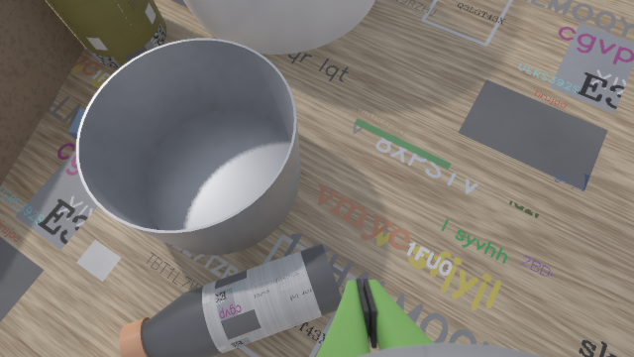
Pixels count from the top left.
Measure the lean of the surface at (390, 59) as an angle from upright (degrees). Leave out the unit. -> 90
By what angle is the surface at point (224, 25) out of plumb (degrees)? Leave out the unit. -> 8
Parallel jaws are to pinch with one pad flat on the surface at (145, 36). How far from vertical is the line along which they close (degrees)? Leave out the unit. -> 90
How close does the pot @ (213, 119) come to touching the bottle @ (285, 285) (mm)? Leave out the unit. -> 19
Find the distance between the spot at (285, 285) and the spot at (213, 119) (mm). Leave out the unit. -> 166
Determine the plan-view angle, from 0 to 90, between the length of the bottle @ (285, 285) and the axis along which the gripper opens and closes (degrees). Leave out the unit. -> 18
